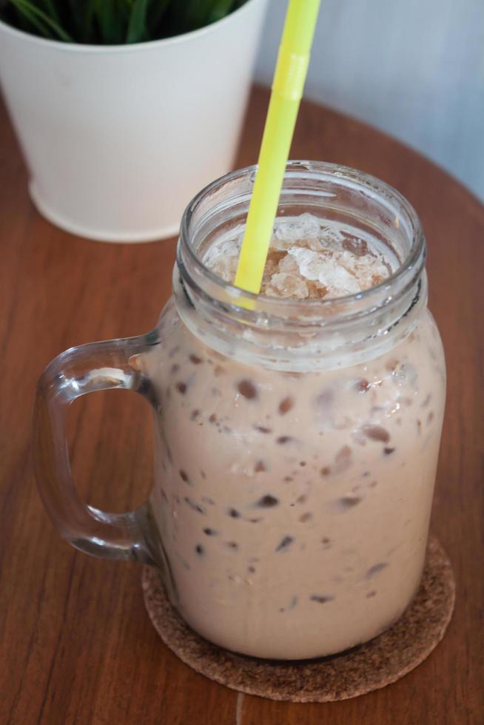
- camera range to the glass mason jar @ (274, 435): 39.8 cm
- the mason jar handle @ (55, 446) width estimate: 3.9 cm
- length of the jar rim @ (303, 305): 6.9 cm
